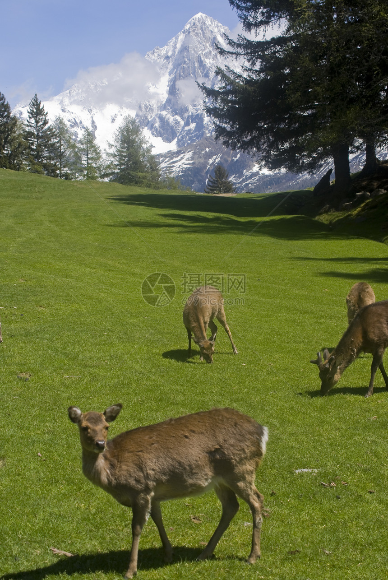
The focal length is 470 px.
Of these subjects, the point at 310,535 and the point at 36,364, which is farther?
the point at 36,364

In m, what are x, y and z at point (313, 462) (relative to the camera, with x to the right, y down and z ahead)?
(2.07, 2.99, 8.14)

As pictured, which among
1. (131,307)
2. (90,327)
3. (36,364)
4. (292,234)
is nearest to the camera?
(36,364)

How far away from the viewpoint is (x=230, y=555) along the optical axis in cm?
573

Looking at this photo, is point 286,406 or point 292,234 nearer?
point 286,406

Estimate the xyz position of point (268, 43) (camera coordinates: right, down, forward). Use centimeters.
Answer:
(803, -2665, 5088)

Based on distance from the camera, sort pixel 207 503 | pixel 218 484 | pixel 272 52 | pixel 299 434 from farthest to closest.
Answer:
pixel 272 52, pixel 299 434, pixel 207 503, pixel 218 484

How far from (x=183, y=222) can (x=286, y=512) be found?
38.8 meters

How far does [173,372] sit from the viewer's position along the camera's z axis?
1259 cm

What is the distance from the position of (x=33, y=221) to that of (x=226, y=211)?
22.0m

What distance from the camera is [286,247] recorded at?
1383 inches

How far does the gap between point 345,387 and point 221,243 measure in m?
23.8

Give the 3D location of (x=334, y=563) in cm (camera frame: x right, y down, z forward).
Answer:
(168, 328, 565)

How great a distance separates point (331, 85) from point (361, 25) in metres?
4.50

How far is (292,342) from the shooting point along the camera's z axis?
1596 cm

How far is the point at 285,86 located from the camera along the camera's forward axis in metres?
48.4

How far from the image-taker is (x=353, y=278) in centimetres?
2572

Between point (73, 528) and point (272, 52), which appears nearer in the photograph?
point (73, 528)

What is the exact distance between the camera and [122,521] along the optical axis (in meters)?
6.43

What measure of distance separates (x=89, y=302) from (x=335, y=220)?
31689mm

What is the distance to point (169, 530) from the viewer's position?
6.32 metres

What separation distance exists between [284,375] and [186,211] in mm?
40667

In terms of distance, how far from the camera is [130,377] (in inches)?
472
